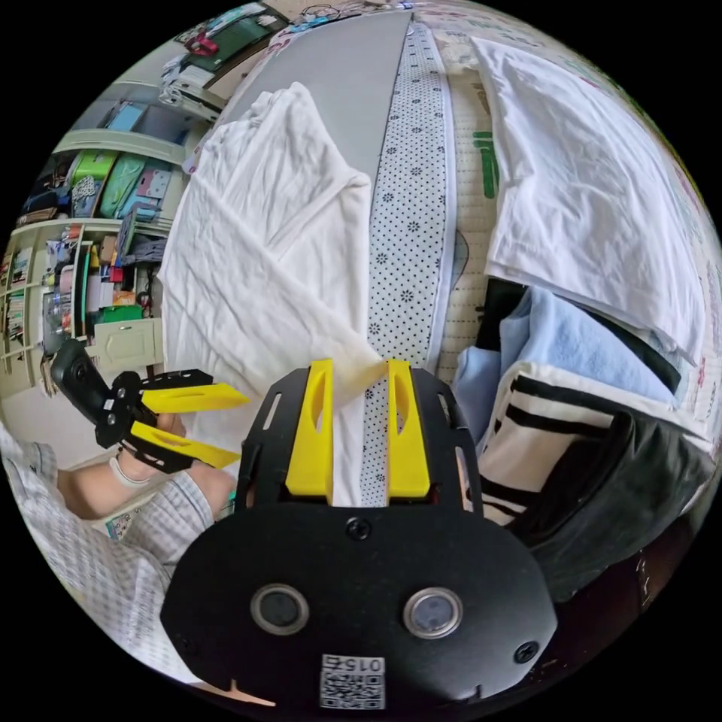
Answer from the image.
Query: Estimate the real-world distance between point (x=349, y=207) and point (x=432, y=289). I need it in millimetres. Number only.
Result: 100
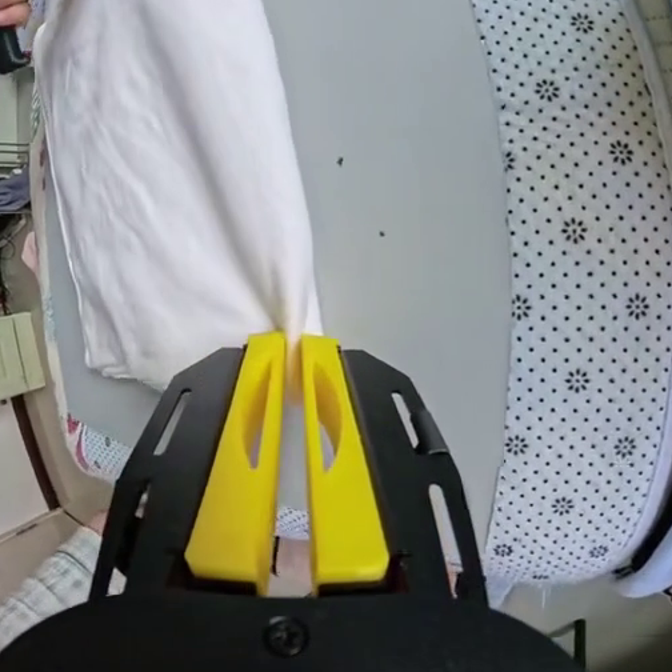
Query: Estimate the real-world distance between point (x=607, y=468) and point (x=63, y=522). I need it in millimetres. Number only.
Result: 2515
